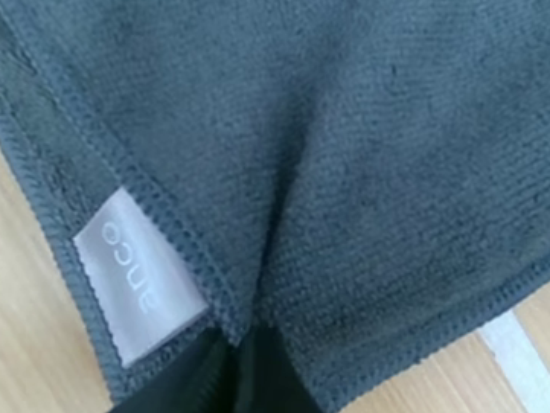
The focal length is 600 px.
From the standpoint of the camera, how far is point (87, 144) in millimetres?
159

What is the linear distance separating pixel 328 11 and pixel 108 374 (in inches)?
4.50

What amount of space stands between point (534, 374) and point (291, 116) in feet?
0.34

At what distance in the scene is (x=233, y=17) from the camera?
0.538 ft

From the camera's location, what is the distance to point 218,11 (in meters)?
0.16

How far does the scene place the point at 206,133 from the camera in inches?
6.23

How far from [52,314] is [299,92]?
0.09m

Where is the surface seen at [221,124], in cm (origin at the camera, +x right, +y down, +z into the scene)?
(-1.4, -2.2, 15.9)

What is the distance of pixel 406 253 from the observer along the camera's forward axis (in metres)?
0.15

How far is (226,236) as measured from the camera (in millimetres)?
153

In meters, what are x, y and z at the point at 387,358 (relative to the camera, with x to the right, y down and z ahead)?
(0.031, 0.041, 0.160)

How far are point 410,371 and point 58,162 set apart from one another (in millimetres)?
112

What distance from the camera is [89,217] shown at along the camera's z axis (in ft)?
0.52

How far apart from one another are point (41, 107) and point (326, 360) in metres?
0.10

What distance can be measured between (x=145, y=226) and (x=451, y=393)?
97 mm

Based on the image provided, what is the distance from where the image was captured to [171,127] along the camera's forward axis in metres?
0.16

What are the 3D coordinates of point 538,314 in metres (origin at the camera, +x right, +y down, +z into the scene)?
(0.077, 0.032, 0.170)

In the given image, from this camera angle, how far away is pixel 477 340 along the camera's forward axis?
0.17 meters
